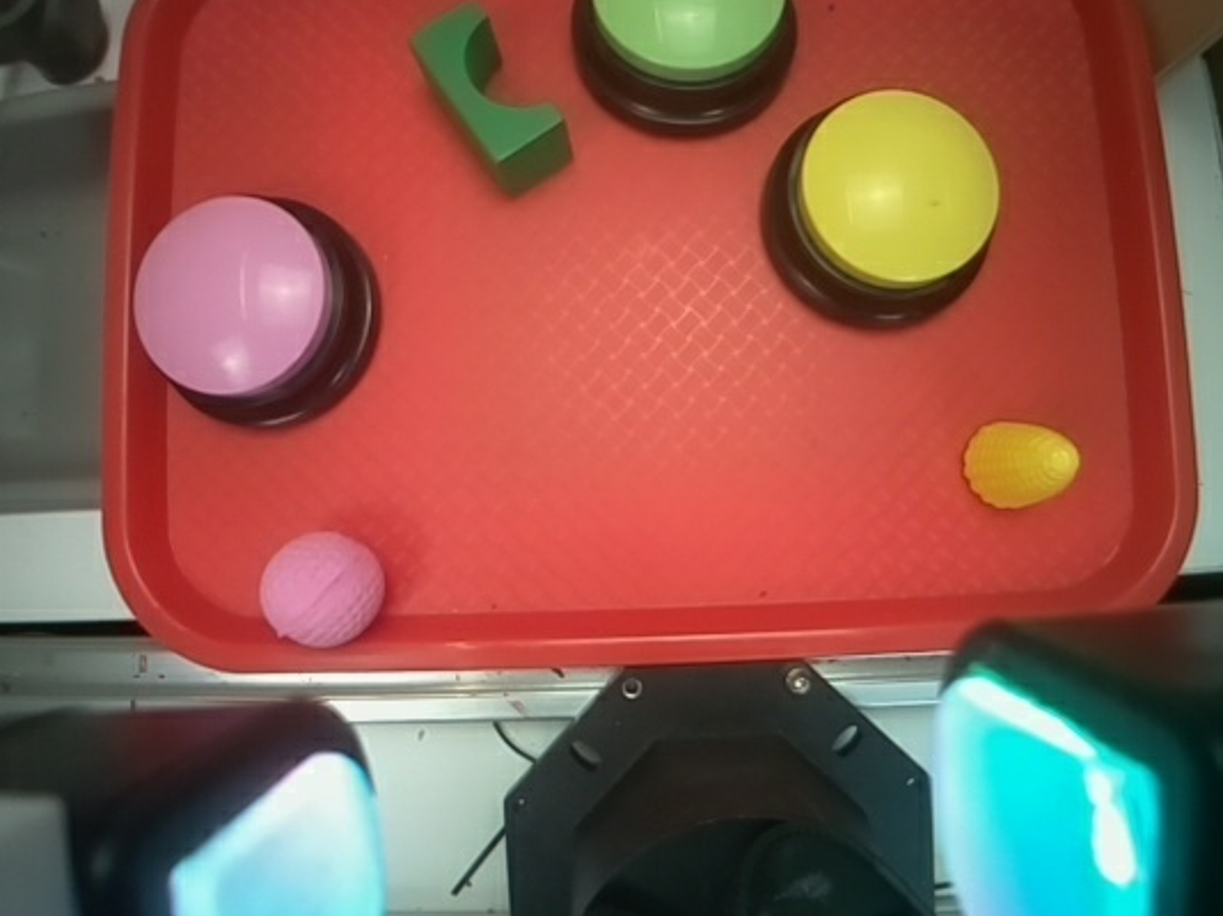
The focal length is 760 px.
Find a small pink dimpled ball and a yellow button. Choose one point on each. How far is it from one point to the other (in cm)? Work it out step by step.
Small pink dimpled ball: pixel (324, 589), depth ≈ 26.4 cm
Yellow button: pixel (894, 193), depth ≈ 28.2 cm
Gap in the image plane ≈ 25.4 cm
Depth gap = 28.2 - 26.4 = 1.8 cm
Straight-line distance = √(gap in the image plane² + depth gap²) = √(25.4² + 1.8²) = 25.5 cm
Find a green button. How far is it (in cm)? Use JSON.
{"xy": [688, 5], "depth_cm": 29.0}
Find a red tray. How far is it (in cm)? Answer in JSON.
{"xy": [653, 372], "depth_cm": 31.5}
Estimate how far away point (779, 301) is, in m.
0.319
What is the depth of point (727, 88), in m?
0.305
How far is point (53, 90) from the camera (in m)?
0.318
